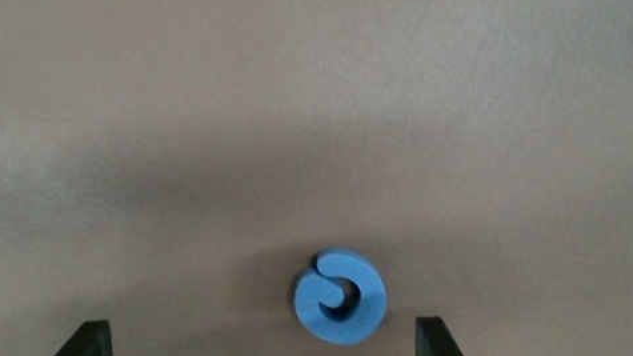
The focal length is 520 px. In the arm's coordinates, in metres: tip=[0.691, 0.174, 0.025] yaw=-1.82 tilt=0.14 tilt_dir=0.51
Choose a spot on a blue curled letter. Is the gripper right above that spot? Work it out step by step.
Blue curled letter: at (332, 316)
Where the gripper would land: (276, 297)
Gap right in the picture ≈ 0.021 m
Gap up in the picture ≈ -0.006 m
Picture right, in the arm's axes = (cos(yaw), sin(yaw)) = (cos(-1.82), sin(-1.82)) = (-0.247, -0.969)
Picture up, in the arm's axes = (-sin(yaw), cos(yaw)) = (0.969, -0.247)
Move = gap right × picture right + gap up × picture up = 0.021 × (-0.247, -0.969) + (-0.006) × (0.969, -0.247) = (-0.011, -0.019) m
Goal = tip + move = (0.691, 0.174) + (-0.011, -0.019) = (0.680, 0.155) m
Distance to move = √((-0.011)² + (-0.019)²) = 0.022 m
Lined up (within 0.02 m)? 0.022 ≥ 0.02, so no
